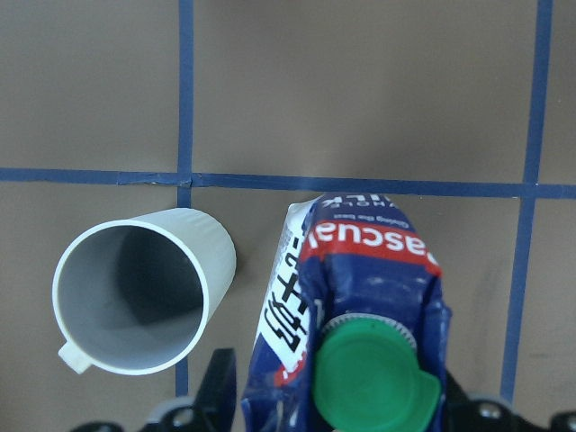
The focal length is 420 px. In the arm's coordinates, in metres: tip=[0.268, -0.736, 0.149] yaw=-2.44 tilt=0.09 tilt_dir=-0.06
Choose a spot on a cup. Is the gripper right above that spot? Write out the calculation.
Cup: at (140, 283)
Spot straight below the gripper: (320, 366)
Error right in the picture: about -0.128 m
Error up in the picture: about 0.007 m
Picture right, in the arm's axes = (cos(yaw), sin(yaw)) = (cos(-2.44), sin(-2.44)) = (-0.764, -0.645)
Picture up, in the arm's axes = (-sin(yaw), cos(yaw)) = (0.645, -0.764)
Move = error right * picture right + error up * picture up = -0.128 * (-0.764, -0.645) + 0.007 * (0.645, -0.764) = (0.102, 0.077) m
Target = tip + move = (0.268, -0.736) + (0.102, 0.077) = (0.370, -0.659) m
Length of the move = sqrt(0.102^2 + 0.077^2) = 0.128 m
Lined up (within 0.02 m)? 0.128 >= 0.02, so no
